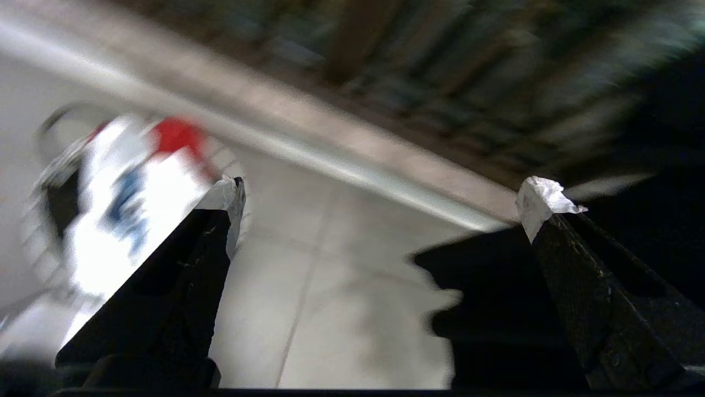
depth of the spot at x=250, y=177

962 millimeters

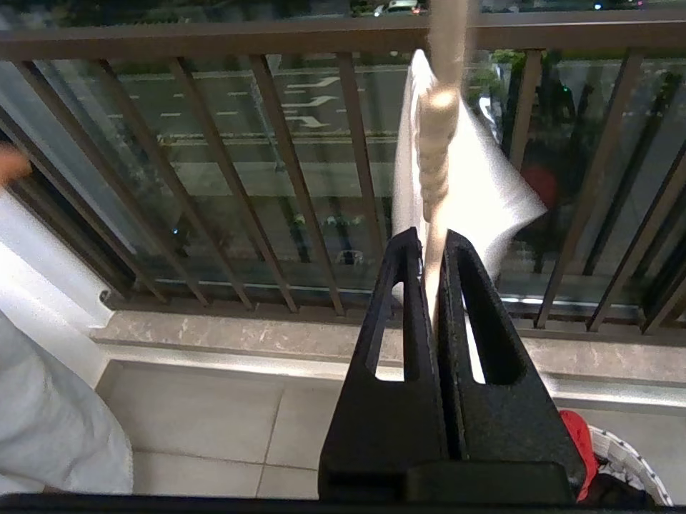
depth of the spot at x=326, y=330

1225 millimeters

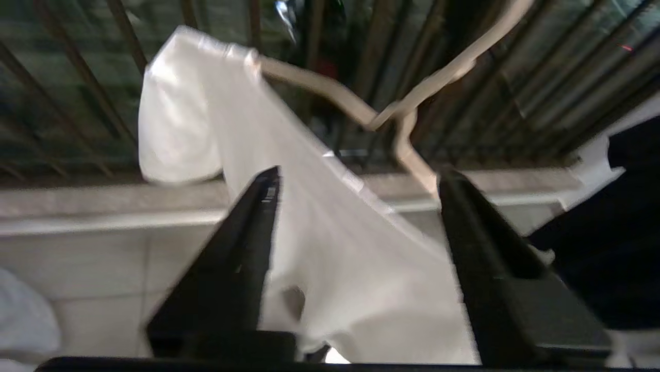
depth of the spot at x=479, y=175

1390 millimeters

